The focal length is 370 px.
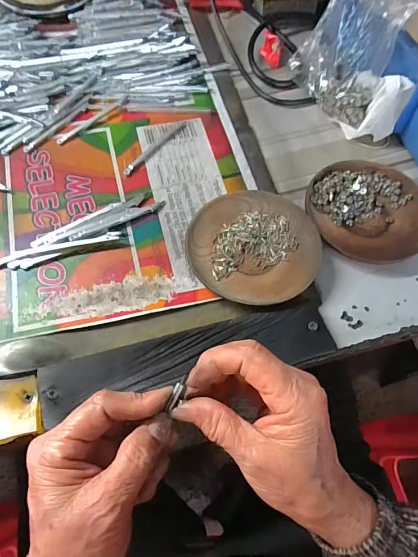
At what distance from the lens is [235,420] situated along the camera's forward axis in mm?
208

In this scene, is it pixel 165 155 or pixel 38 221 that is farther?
pixel 165 155

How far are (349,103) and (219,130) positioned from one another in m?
0.143

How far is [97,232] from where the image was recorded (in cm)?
34.0

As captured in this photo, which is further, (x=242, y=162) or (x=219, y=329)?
(x=242, y=162)

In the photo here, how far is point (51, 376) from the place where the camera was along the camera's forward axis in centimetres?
27.3

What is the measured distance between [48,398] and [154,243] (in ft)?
0.525

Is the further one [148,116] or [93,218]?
[148,116]

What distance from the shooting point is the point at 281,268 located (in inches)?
12.98

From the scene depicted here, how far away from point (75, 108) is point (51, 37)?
10.0 centimetres

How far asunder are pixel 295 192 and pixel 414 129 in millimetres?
140

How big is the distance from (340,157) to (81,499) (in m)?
0.394

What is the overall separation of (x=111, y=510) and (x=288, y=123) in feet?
1.351

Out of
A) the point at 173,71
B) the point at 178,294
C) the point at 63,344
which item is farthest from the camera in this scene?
the point at 173,71

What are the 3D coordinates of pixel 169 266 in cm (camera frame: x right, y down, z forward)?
(-3.6, -1.0, 33.5)

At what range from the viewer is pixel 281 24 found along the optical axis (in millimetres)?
514

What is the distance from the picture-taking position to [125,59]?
1.435ft

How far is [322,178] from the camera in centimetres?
37.7

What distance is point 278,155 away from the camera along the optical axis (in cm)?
41.1

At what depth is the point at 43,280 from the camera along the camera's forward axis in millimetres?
318

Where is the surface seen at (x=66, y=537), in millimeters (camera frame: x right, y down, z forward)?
(-71, 129, 172)

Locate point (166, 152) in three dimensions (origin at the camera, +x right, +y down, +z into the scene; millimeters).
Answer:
(-44, -129, 400)

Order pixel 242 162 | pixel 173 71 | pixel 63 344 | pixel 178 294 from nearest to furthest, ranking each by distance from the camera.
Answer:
pixel 63 344
pixel 178 294
pixel 242 162
pixel 173 71
